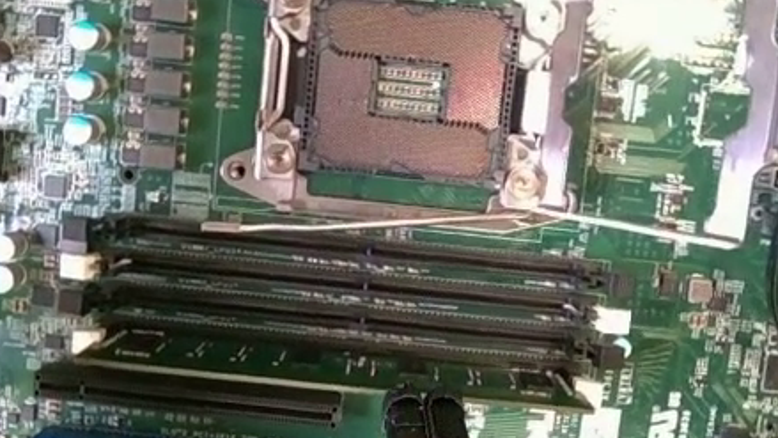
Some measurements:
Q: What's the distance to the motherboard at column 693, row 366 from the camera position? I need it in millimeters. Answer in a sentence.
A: The camera is separated from the motherboard at column 693, row 366 by 207 mm.
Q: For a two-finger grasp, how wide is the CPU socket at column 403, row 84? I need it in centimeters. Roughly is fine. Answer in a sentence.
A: For the CPU socket at column 403, row 84, the width is 6 cm.
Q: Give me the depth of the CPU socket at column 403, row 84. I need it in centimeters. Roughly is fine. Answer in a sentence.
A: Seen from the camera, the CPU socket at column 403, row 84 lies at a depth of 20 cm.
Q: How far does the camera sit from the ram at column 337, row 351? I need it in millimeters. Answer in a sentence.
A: Along the camera's viewing axis, the ram at column 337, row 351 is 203 mm out.
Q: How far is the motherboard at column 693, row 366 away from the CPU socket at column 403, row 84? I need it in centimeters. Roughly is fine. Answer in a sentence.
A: From the motherboard at column 693, row 366 to the CPU socket at column 403, row 84 it is 12 cm.
